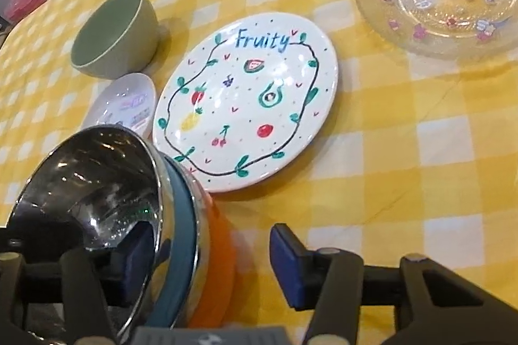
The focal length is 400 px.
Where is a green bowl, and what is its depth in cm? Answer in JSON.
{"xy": [122, 44], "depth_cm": 32.9}
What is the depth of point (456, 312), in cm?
6.0
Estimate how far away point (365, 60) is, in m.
0.24
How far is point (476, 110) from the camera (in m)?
0.18
